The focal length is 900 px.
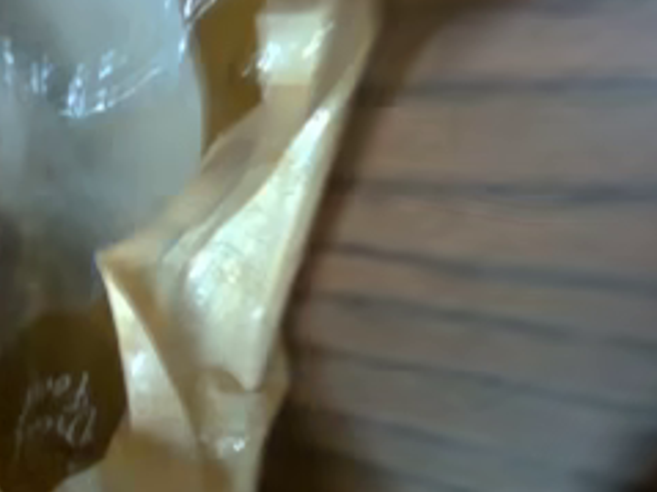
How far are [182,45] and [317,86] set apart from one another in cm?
1.9

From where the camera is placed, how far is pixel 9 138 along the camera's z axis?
0.384 feet

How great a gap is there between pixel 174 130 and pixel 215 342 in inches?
1.05

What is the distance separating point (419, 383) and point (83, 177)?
0.051 m

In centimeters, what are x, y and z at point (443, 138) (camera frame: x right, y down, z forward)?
(1.2, -1.1, 10.1)

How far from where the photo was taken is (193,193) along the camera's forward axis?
106mm

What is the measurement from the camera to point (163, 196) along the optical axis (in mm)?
113

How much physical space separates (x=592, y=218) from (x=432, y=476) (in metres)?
0.038

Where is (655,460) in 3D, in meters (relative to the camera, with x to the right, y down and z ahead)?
(0.034, 0.023, 0.100)

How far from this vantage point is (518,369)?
4.11 inches

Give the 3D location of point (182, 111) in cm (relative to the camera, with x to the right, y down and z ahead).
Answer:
(-1.8, -1.6, 11.0)

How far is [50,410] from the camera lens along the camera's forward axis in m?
0.117

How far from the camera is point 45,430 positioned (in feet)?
0.382

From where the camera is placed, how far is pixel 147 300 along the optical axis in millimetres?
103

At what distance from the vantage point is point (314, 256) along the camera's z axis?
112mm

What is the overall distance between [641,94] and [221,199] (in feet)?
0.144

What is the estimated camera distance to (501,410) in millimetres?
107
